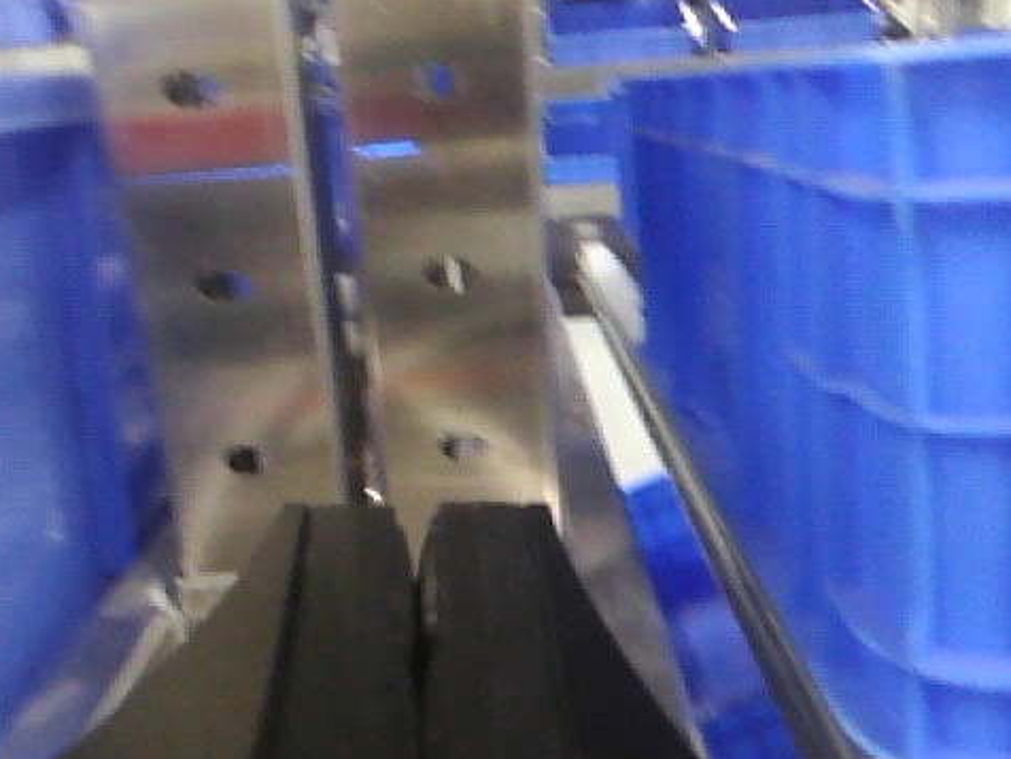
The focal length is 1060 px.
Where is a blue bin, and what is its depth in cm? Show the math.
Location: (867, 224)
Endpoints: (861, 49), (861, 740)
Size in pixels = 740 − 49 = 691 px
Real size ≈ 16.6 cm
Distance = focal length × real size / size in pixels = 1060 × 16.6 / 691 = 25.5 cm
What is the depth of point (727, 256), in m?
0.39
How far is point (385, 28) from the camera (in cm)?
24.9
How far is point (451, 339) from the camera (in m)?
0.28
